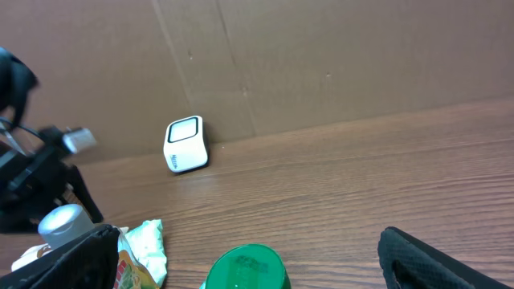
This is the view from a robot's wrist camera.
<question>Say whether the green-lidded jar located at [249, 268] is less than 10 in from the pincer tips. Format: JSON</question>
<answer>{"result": true}</answer>
